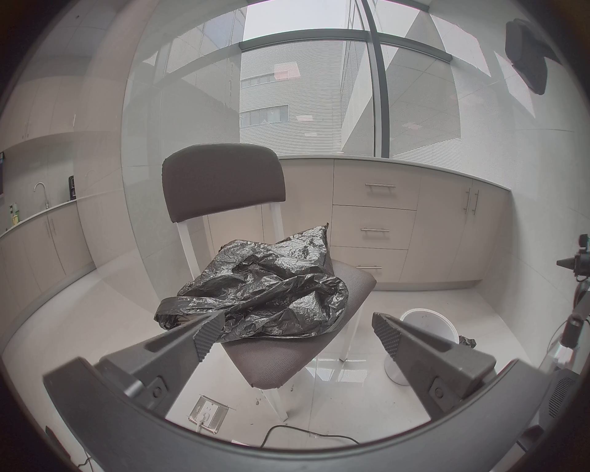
* **camera proximity the point at (373,107) vs the point at (256,148):** point at (256,148)
* **line length the point at (299,254) to the point at (263,261) (centimetres):** 8.4
* **the point at (299,254) vs the point at (303,238) farther:** point at (303,238)
* **distant one of the point at (413,211), the point at (263,261):** point at (413,211)
* **distance from camera to the point at (339,251) (centimetres):** 85.1
